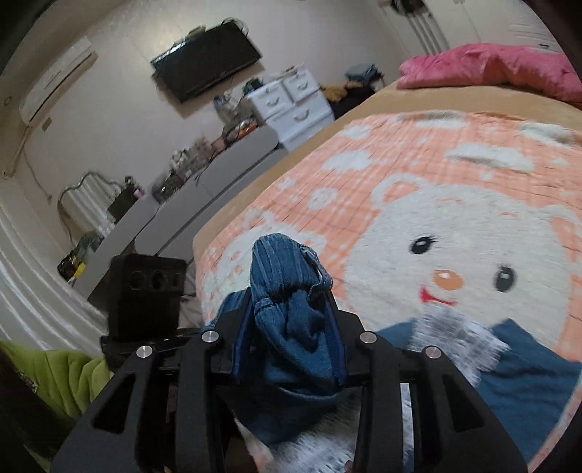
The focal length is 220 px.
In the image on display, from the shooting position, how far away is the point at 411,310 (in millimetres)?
196

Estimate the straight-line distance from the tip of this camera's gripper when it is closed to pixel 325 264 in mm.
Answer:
191

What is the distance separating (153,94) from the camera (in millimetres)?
1181

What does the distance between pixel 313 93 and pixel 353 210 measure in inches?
58.87

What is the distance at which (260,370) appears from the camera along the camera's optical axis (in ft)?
0.339

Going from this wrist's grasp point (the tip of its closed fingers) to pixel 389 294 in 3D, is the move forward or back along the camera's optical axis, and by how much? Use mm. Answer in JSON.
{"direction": "forward", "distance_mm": 96}

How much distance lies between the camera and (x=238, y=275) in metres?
0.406

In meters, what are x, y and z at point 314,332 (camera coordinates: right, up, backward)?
(0.013, -0.048, -0.106)

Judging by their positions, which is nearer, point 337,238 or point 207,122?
point 337,238

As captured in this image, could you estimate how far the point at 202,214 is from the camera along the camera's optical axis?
1.339m

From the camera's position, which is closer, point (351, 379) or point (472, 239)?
point (351, 379)

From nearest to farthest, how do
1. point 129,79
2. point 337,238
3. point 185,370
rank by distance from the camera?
point 185,370, point 337,238, point 129,79

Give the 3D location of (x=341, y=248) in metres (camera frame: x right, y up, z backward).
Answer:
(0.075, -0.014, -0.318)

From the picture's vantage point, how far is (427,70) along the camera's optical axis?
59.6 cm

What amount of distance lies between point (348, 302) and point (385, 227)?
0.399 ft

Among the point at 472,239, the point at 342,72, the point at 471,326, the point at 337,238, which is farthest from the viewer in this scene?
the point at 342,72

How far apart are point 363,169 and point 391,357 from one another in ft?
1.416

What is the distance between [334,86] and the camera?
4.842 feet

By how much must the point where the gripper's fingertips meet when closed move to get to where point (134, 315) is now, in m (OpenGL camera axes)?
(-0.136, -0.030, -0.023)

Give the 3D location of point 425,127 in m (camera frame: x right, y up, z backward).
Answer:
(0.330, 0.270, -0.415)

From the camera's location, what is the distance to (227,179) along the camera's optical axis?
1358 mm

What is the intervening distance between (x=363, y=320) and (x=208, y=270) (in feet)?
1.237

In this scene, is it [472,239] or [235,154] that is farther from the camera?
[235,154]

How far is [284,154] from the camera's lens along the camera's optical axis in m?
1.449

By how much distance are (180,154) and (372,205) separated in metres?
1.526

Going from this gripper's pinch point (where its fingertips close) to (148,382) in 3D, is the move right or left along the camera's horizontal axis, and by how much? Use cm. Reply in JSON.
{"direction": "left", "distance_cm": 5.2}

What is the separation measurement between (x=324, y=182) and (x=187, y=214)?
1103 millimetres
